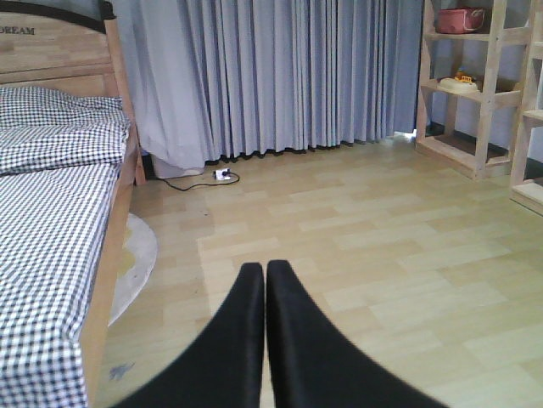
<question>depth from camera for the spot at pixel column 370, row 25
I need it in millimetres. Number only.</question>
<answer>2927</answer>
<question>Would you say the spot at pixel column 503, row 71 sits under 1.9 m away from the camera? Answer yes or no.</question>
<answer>no</answer>
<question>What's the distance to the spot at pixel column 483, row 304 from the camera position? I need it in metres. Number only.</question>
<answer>1.424</answer>
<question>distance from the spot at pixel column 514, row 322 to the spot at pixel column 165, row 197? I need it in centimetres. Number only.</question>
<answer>185.6</answer>
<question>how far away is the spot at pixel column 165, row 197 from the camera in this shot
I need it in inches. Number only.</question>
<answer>99.7</answer>
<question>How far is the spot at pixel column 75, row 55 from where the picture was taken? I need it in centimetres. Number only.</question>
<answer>239.9</answer>
